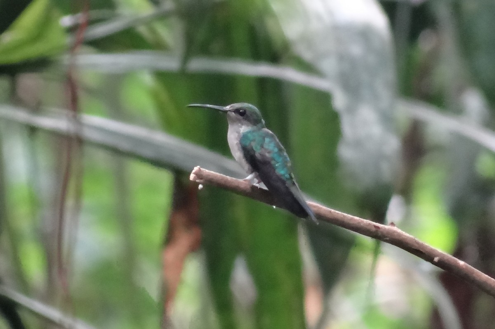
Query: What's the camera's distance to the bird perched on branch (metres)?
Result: The z-distance from the camera to the bird perched on branch is 0.417 m.
